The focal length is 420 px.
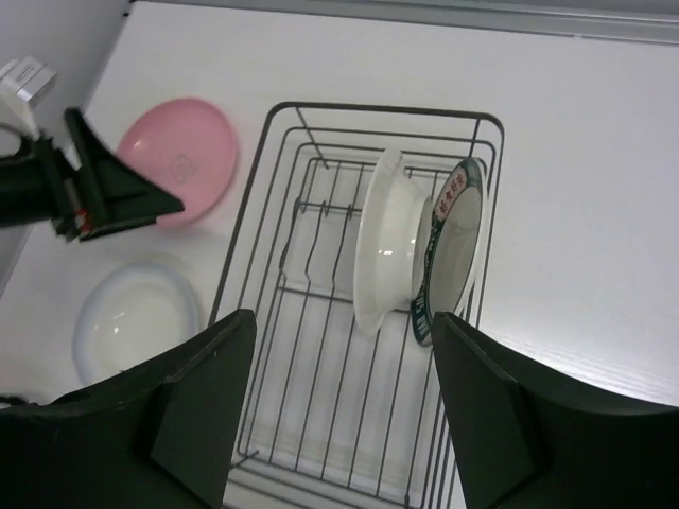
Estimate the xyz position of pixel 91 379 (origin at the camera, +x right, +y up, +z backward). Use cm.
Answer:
(-32.9, -15.4, -53.1)

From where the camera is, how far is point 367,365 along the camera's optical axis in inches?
18.55

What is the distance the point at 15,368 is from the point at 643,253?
2.658 feet

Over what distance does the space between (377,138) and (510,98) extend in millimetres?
171

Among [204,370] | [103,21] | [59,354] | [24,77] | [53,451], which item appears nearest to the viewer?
[53,451]

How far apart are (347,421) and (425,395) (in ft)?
0.302

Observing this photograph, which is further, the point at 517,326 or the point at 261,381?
the point at 261,381

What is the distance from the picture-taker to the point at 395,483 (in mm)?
435

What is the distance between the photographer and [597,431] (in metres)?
0.052

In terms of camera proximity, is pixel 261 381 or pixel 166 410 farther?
pixel 261 381

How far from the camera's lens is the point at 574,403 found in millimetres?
66

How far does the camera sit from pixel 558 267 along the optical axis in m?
0.450

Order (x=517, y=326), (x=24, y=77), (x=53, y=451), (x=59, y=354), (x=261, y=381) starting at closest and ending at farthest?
(x=53, y=451) → (x=24, y=77) → (x=517, y=326) → (x=261, y=381) → (x=59, y=354)

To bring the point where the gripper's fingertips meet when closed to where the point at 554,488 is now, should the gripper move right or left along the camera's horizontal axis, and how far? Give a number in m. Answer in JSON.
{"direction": "right", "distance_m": 0.035}

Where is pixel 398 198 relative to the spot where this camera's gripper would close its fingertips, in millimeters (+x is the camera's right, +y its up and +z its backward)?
(45, 72, -198)

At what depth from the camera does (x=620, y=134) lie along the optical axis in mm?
470

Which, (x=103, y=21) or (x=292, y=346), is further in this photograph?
(x=103, y=21)

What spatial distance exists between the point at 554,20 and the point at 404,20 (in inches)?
7.55

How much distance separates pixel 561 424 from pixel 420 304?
383 mm

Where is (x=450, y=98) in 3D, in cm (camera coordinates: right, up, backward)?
(13.1, 20.6, -52.9)

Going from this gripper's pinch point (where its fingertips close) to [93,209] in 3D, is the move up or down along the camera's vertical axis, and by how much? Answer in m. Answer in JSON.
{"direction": "up", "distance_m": 0.063}

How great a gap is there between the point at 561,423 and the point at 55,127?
36.03 inches

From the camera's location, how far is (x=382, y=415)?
0.455m

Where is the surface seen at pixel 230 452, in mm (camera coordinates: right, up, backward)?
(-34, -56, -119)

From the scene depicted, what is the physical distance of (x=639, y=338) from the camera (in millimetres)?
416

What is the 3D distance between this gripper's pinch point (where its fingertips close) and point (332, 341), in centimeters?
34.7

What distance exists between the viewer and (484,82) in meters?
0.523
